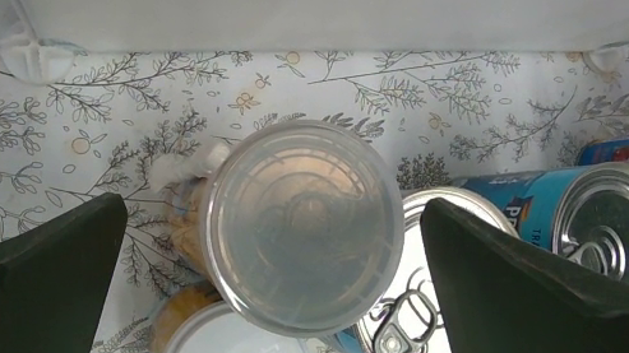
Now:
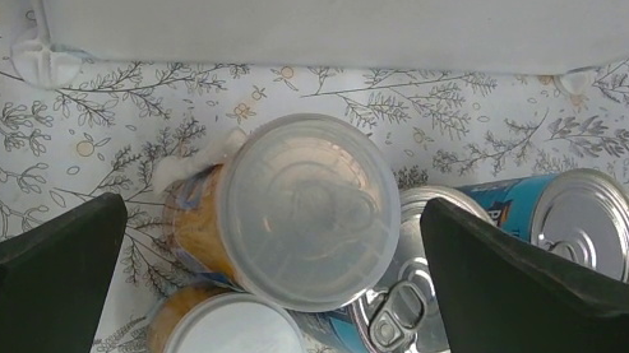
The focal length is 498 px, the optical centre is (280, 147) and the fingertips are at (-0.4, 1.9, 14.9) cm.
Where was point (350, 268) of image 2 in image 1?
[347, 289]
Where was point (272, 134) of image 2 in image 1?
[259, 145]
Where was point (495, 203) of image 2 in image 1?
[515, 199]
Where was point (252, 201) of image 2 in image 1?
[238, 219]
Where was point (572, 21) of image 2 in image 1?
out of view
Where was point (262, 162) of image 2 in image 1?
[248, 177]
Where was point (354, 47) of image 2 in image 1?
[362, 31]
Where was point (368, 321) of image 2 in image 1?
[372, 335]
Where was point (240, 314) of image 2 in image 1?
[238, 324]
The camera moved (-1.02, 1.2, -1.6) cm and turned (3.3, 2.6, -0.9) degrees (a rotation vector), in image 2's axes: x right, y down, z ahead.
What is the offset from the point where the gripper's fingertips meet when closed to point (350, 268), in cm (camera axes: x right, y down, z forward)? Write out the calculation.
In image 1: (347, 289)
Lens distortion: small
Corrected for the turn = (347, 289) rotated by (-3.3, -2.6, 0.9) degrees = (323, 321)
Disparity in y = 321 - 268 = 53 px
Pixels from centre = 321 - 147 = 174 px
Depth = (focal length × move down - pixels from centre × move ahead) / disparity = (498 × 1.2 - 174 × (-1.6)) / 53 = (597.6 - (-278.4)) / 53 = 876 / 53 = 16.5 cm
Right of the camera = (x - centre x) × depth / focal length = (350 - 280) × 16.5 / 498 = 2.3 cm
Down from the camera = (y - centre y) × depth / focal length = (268 - 147) × 16.5 / 498 = 4.0 cm
From the fingertips = (right, down, depth) - fingertips = (2.3, 4.0, 16.5) - (-0.4, 1.9, 14.9) = (2.7, 2.1, 1.6) cm
If I closed now, would that point be between the fingertips? no
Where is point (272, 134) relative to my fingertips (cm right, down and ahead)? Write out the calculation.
In image 1: (259, 145)
Lens distortion: small
Corrected for the turn = (259, 145) rotated by (-3.3, -2.6, 0.9) degrees = (236, 173)
Disparity in y = 173 - 134 = 39 px
Pixels from centre = 173 - 147 = 26 px
Depth = (focal length × move down - pixels from centre × move ahead) / disparity = (498 × 1.2 - 26 × (-1.6)) / 39 = (597.6 - (-41.6)) / 39 = 639.2 / 39 = 16.4 cm
Right of the camera = (x - centre x) × depth / focal length = (272 - 280) × 16.4 / 498 = -0.3 cm
Down from the camera = (y - centre y) × depth / focal length = (134 - 147) × 16.4 / 498 = -0.4 cm
From the fingertips = (right, down, depth) - fingertips = (-0.3, -0.4, 16.4) - (-0.4, 1.9, 14.9) = (0.1, -2.3, 1.5) cm
If I closed now, would that point be between the fingertips? no
